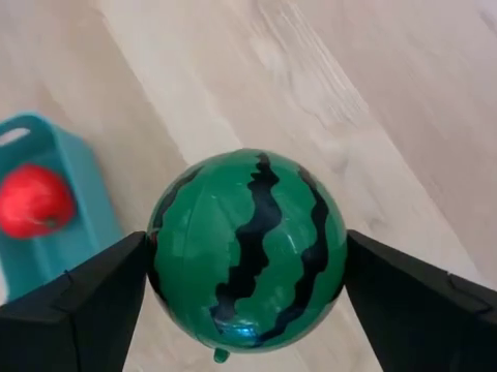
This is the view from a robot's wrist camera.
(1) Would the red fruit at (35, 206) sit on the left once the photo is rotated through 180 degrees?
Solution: no
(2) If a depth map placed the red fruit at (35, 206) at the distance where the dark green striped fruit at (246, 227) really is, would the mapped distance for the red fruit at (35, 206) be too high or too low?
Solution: too low
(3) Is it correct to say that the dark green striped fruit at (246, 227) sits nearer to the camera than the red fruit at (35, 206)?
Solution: yes
